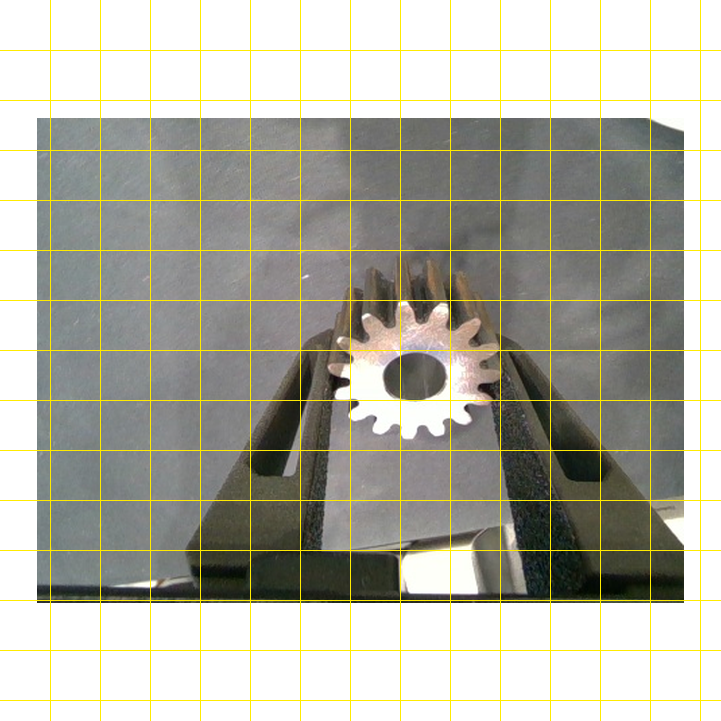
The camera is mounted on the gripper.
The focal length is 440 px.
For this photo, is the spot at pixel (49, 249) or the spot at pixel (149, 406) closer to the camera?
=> spot at pixel (49, 249)
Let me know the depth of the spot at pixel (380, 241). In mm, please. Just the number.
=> 149
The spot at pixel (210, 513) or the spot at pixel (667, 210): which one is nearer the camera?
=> spot at pixel (210, 513)
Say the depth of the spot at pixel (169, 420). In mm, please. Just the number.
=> 199
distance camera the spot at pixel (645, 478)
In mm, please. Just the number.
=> 218
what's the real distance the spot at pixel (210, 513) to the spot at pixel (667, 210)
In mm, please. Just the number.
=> 165
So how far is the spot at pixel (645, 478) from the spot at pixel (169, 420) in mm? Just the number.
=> 235
